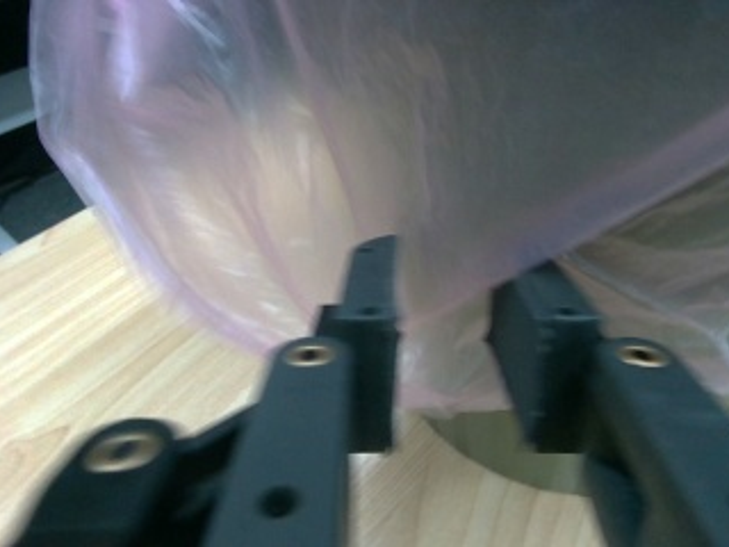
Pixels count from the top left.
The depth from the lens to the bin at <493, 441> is 19 cm.
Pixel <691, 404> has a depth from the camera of 6 cm.
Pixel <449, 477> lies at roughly 20 cm from the camera.
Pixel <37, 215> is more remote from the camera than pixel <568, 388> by 158 cm.
